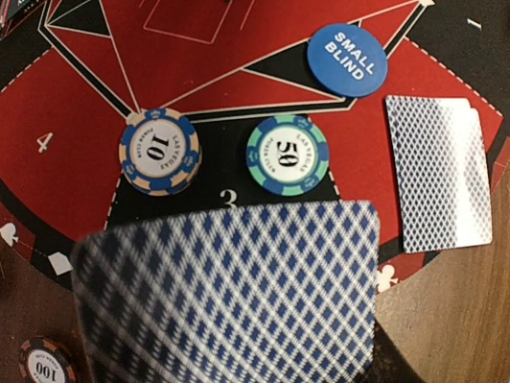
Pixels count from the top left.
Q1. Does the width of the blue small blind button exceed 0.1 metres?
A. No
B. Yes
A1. A

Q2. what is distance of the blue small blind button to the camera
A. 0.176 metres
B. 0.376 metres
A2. A

